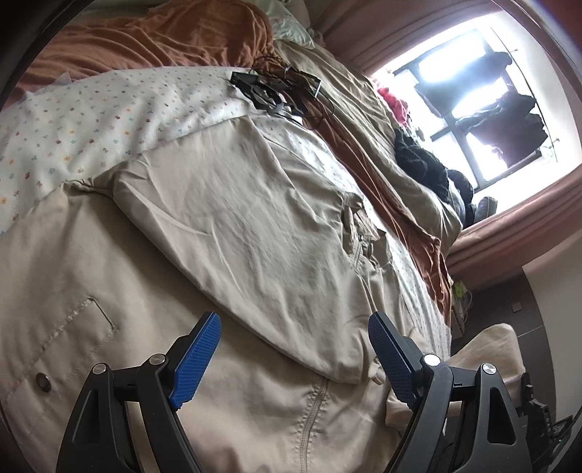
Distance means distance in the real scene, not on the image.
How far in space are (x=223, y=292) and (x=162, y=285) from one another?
0.180 feet

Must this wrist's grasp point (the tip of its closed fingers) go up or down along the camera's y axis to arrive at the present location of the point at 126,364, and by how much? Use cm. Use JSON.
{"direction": "down", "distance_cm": 4.1}

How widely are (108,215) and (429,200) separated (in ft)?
3.291

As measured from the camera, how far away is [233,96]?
14.05 inches

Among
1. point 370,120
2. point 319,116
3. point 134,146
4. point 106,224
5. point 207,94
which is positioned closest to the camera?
point 106,224

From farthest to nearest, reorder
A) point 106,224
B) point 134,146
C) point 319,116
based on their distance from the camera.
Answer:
point 319,116
point 134,146
point 106,224

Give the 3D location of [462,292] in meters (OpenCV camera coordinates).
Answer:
(1.245, 0.289, 1.275)

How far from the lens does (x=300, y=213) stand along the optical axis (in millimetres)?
340

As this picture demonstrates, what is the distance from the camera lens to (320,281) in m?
0.290

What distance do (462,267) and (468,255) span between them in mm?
101

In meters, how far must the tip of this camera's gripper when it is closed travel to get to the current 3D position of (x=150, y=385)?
0.091

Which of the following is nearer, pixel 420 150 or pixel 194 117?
pixel 194 117

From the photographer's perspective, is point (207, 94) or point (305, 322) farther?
point (207, 94)

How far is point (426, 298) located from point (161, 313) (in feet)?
2.437

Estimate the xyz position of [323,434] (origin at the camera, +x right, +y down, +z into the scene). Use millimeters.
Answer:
(36, 212, 196)

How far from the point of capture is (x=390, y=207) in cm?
67.0

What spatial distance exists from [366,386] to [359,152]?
62.0 centimetres

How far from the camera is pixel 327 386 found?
0.234 m

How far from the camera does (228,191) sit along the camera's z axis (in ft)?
0.847

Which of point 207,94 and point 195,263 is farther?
point 207,94

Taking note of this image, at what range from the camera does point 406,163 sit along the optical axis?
0.846m

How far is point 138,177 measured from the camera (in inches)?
6.20

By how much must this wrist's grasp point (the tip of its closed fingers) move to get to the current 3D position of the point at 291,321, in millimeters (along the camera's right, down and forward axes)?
(-1, 40, 106)

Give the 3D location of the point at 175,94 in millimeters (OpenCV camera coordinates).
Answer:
(-185, -251, 251)

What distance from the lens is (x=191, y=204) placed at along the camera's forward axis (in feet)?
0.695

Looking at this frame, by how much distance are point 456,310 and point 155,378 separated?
1.695m

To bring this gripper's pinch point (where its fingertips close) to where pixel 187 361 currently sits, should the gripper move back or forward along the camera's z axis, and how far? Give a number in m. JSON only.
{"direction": "back", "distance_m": 0.062}
